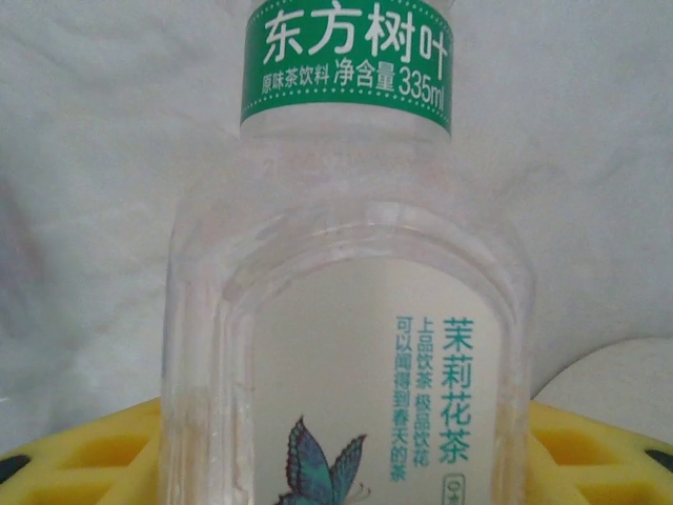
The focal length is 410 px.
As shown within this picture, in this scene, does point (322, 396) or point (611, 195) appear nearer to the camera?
point (322, 396)

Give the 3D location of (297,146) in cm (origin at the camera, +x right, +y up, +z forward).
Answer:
(-0.5, 1.6, 6.4)

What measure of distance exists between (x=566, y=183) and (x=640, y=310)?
0.091 metres

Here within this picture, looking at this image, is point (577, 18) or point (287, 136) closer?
point (287, 136)

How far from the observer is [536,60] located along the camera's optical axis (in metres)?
0.241

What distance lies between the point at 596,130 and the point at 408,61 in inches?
9.20

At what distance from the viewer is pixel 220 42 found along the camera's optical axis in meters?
0.209

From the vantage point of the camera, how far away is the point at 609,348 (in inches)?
9.50

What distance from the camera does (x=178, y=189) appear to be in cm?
20.4

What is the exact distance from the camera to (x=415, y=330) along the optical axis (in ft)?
0.177

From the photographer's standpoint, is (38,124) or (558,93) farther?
(558,93)

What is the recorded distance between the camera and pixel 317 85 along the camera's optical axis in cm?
6.5

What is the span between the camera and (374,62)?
0.066 metres

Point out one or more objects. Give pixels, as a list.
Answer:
- clear square-shouldered plastic bottle (347, 305)

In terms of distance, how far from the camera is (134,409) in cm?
7.9

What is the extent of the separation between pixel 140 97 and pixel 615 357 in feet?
0.970

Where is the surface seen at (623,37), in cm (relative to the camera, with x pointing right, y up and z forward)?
(18.0, 13.3, 25.1)
